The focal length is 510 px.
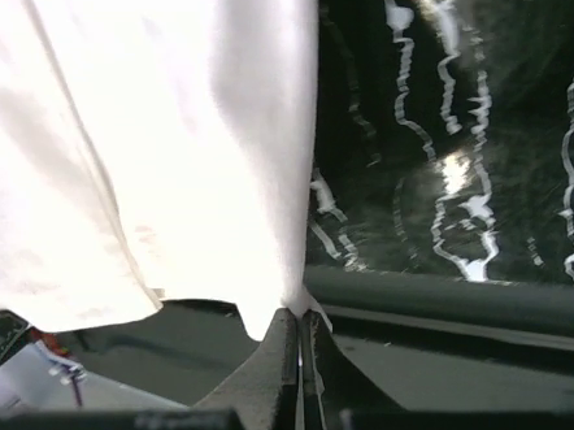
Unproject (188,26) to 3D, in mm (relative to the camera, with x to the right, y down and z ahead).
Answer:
(-32, -62, 175)

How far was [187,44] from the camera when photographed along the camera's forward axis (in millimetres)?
178

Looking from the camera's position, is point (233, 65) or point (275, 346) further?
point (233, 65)

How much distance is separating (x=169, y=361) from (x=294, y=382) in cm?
33.1

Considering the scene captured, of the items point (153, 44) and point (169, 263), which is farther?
point (169, 263)

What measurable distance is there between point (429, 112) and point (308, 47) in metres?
0.047

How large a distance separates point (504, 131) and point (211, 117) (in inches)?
3.84

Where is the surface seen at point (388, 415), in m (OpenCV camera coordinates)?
(0.007, 0.014, 0.033)

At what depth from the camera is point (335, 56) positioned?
0.180 metres

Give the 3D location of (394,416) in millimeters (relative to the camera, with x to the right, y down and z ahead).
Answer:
(7, 14, 33)

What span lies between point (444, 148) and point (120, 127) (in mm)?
135

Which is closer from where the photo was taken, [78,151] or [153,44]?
[153,44]

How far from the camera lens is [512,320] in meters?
0.200

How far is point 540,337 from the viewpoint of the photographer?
0.198 metres

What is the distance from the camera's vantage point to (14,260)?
0.264 metres

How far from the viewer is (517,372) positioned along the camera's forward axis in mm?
209

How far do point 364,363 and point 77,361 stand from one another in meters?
0.368

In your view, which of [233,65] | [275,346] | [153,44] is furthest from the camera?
[153,44]

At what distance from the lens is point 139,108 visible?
0.696 feet

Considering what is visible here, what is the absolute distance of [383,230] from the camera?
0.688 feet

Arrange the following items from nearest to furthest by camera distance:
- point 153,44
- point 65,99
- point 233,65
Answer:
point 233,65 < point 153,44 < point 65,99

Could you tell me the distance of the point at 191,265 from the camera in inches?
9.47

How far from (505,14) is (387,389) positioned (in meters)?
0.189
